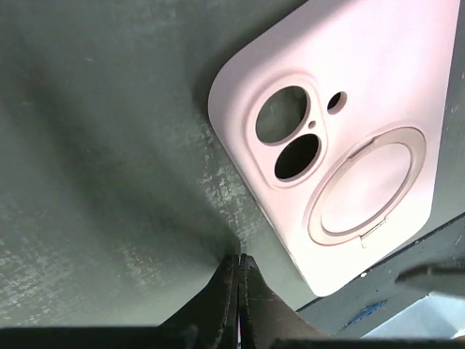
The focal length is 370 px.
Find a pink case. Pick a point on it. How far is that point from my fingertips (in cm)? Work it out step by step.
Where the fingertips would meet: at (238, 264), depth ≈ 14.9 cm
Pink case: at (376, 47), depth ≈ 9.3 cm
Forward = object depth − fingertip depth = 9.3 − 14.9 = -5.6 cm
Right of the fingertips ≈ 3.5 cm
Down from the fingertips ≈ -6.2 cm
Total distance = √(forward² + right² + down²) = √((-5.6)² + 3.5² + (-6.2)²) = 9.1 cm
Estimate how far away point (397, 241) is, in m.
0.183
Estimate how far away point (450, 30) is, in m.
0.104
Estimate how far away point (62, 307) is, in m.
0.118
